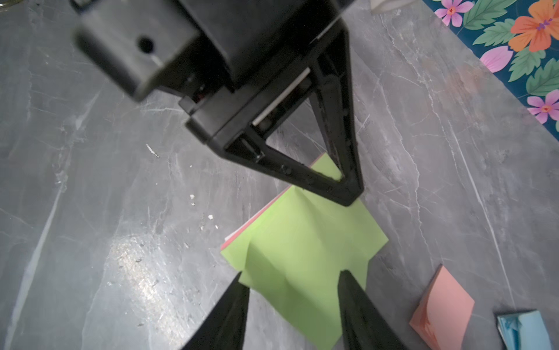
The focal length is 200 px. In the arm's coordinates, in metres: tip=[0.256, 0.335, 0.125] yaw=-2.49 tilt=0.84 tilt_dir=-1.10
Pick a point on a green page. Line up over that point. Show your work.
Green page: at (311, 237)
Going straight down, the gripper lands at: (266, 264)
Offset right in the picture ≈ 0.013 m
Offset up in the picture ≈ 0.020 m
Picture right, in the arm's axes = (cos(yaw), sin(yaw)) = (cos(-2.49), sin(-2.49)) = (-0.795, -0.606)
Picture up, in the arm's axes = (-sin(yaw), cos(yaw)) = (0.606, -0.795)
Move = offset right * picture right + offset up * picture up = 0.013 * (-0.795, -0.606) + 0.020 * (0.606, -0.795) = (0.002, -0.024) m
Target = tip + move = (0.256, 0.335) + (0.002, -0.024) = (0.258, 0.311) m
Distance to move = sqrt(0.002^2 + (-0.024)^2) = 0.024 m
Lined up already (within 0.02 m)? 0.024 >= 0.02, so no
